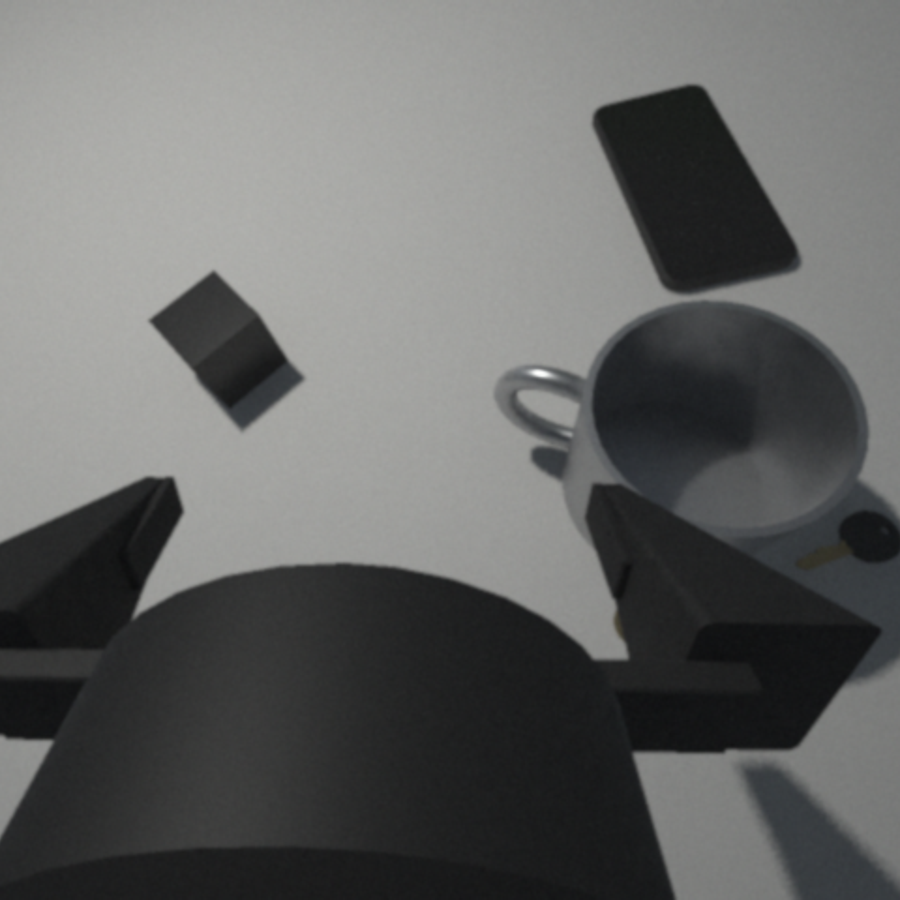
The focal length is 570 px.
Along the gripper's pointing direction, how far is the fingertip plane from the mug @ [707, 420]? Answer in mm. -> 120
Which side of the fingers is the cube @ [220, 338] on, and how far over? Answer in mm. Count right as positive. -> -92
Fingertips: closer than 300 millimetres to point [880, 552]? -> Yes
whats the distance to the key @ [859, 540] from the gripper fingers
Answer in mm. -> 221
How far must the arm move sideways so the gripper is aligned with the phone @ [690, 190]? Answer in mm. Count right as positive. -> 160
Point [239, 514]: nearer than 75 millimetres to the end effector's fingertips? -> No
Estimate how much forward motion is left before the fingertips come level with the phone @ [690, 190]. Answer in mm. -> 237
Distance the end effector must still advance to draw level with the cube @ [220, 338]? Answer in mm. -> 149
